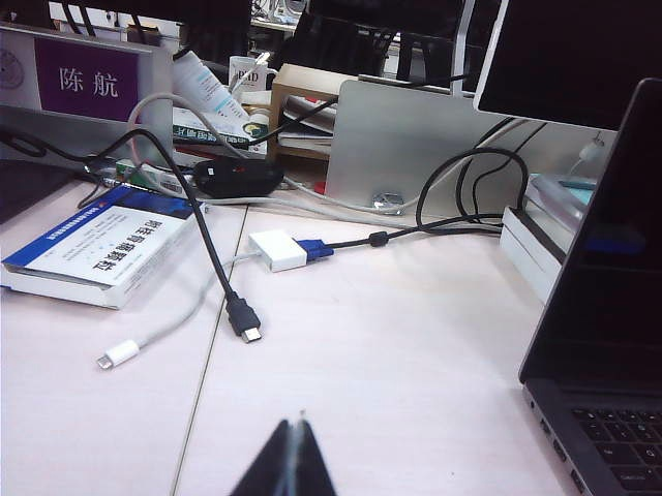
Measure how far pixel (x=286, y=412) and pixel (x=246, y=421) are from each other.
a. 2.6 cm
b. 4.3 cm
a
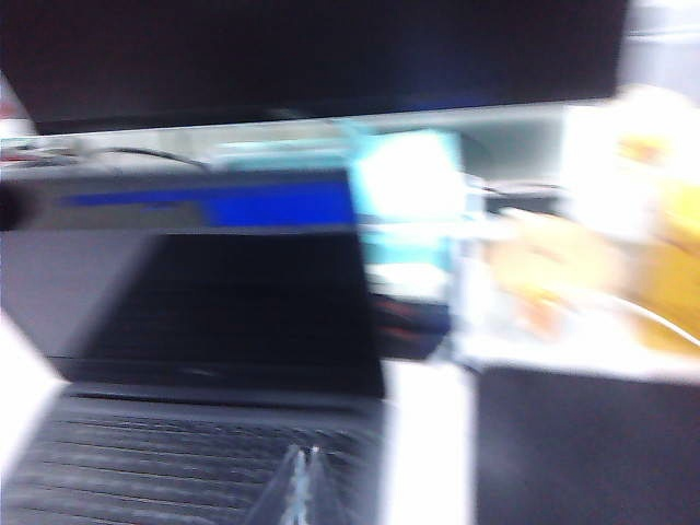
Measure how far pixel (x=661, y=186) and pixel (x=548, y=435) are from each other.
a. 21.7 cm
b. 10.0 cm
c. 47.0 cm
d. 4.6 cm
a
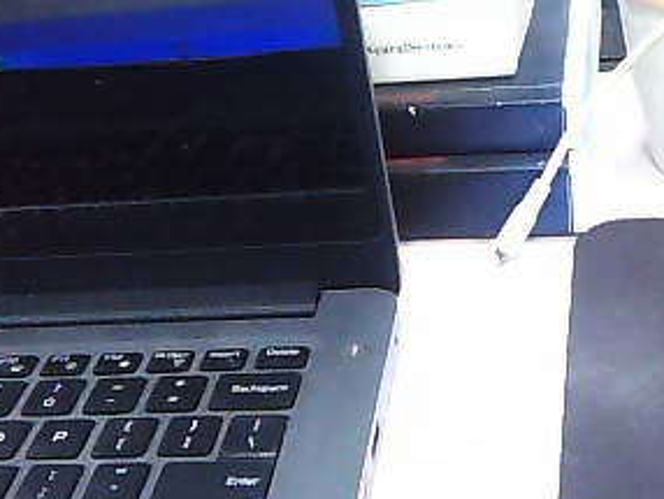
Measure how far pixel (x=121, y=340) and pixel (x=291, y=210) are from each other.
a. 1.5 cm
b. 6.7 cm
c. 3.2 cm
b
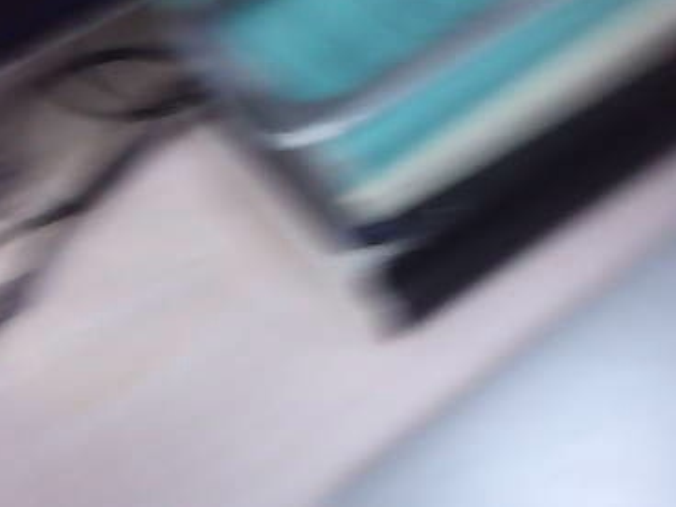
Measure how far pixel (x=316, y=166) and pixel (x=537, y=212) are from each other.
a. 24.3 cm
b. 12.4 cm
b
